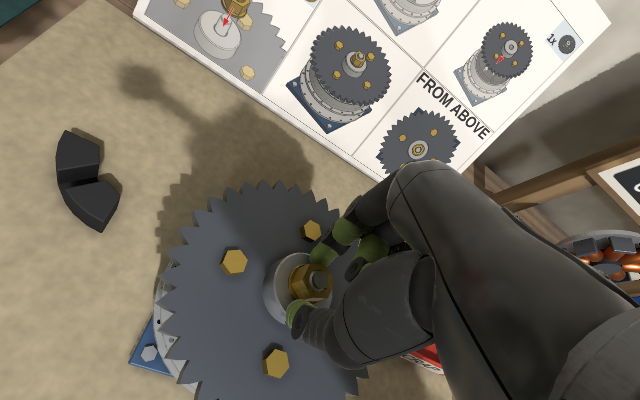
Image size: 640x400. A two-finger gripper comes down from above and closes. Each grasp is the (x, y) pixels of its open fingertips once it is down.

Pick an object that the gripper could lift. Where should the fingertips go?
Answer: [[41, 196], [118, 179]]

